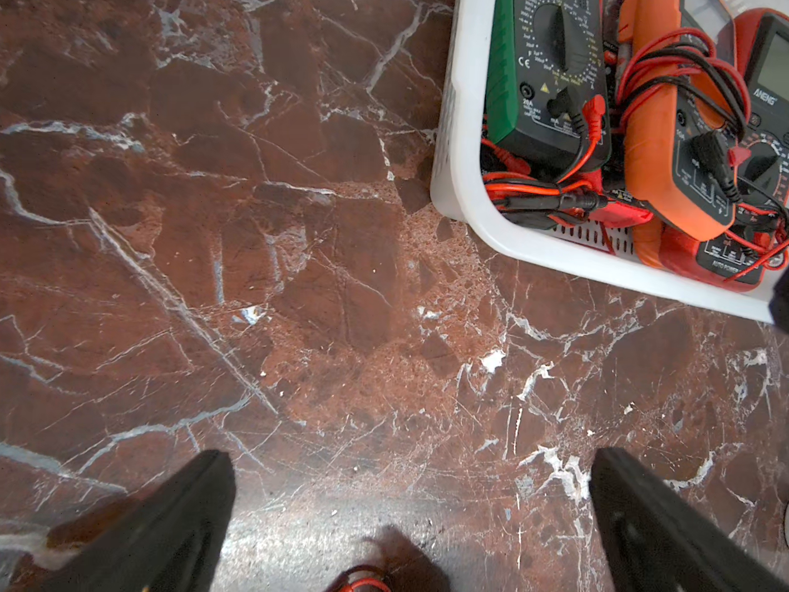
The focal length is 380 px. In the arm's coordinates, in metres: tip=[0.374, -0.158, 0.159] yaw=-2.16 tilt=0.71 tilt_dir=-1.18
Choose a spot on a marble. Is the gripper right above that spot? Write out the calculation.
Marble: pixel (177, 268)
Going straight down, the gripper lands at: (307, 369)
Gap right in the picture ~ -0.070 m
Gap up in the picture ~ 0.056 m
Picture right, in the arm's axes = (cos(yaw), sin(yaw)) = (cos(-2.16), sin(-2.16)) = (-0.556, -0.831)
Picture up, in the arm's axes = (-sin(yaw), cos(yaw)) = (0.831, -0.556)
Move = gap right * picture right + gap up * picture up = -0.070 * (-0.556, -0.831) + 0.056 * (0.831, -0.556) = (0.085, 0.027) m
Goal = tip + move = (0.374, -0.158) + (0.085, 0.027) = (0.459, -0.131) m
Distance to move = sqrt(0.085**2 + 0.027**2) = 0.089 m
Lined up (within 0.02 m)? 0.089 >= 0.02, so no
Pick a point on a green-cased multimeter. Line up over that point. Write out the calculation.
Green-cased multimeter: pixel (545, 59)
Going straight down, the gripper lands at: (307, 369)
Gap right in the picture ~ 0.114 m
Gap up in the picture ~ 0.168 m
Picture right, in the arm's axes = (cos(yaw), sin(yaw)) = (cos(-2.16), sin(-2.16)) = (-0.556, -0.831)
Picture up, in the arm's axes = (-sin(yaw), cos(yaw)) = (0.831, -0.556)
Move = gap right * picture right + gap up * picture up = 0.114 * (-0.556, -0.831) + 0.168 * (0.831, -0.556) = (0.076, -0.188) m
Goal = tip + move = (0.374, -0.158) + (0.076, -0.188) = (0.450, -0.346) m
Distance to move = sqrt(0.076**2 + (-0.188)**2) = 0.203 m
Lined up to begin with (within 0.02 m)? 0.203 >= 0.02, so no
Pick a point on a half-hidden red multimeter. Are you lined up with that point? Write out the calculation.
Half-hidden red multimeter: pixel (786, 64)
Going straight down, the gripper lands at: (307, 369)
Gap right in the picture ~ 0.318 m
Gap up in the picture ~ 0.199 m
Picture right, in the arm's axes = (cos(yaw), sin(yaw)) = (cos(-2.16), sin(-2.16)) = (-0.556, -0.831)
Picture up, in the arm's axes = (-sin(yaw), cos(yaw)) = (0.831, -0.556)
Move = gap right * picture right + gap up * picture up = 0.318 * (-0.556, -0.831) + 0.199 * (0.831, -0.556) = (-0.011, -0.375) m
Goal = tip + move = (0.374, -0.158) + (-0.011, -0.375) = (0.363, -0.533) m
Distance to move = sqrt((-0.011)**2 + (-0.375)**2) = 0.375 m
Lined up (within 0.02 m)? 0.375 >= 0.02, so no
